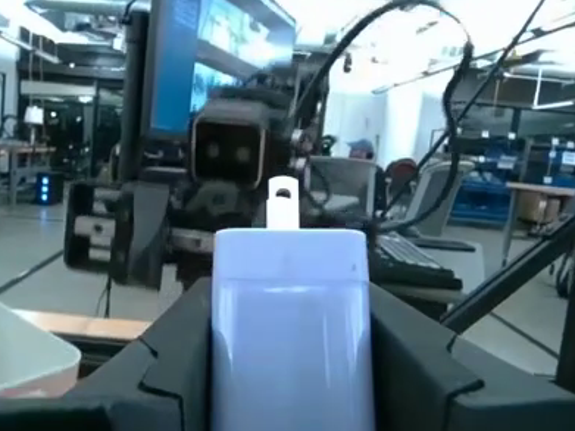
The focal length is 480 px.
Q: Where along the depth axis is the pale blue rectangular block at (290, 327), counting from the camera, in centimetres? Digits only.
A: 8.5
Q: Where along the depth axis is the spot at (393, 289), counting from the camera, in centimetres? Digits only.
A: 77.5
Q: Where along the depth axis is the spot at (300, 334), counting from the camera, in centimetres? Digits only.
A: 8.5
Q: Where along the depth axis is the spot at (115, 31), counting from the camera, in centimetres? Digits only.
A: 531.5
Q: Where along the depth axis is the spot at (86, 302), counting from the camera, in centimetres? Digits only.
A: 294.0
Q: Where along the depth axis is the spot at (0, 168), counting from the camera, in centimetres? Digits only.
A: 517.2
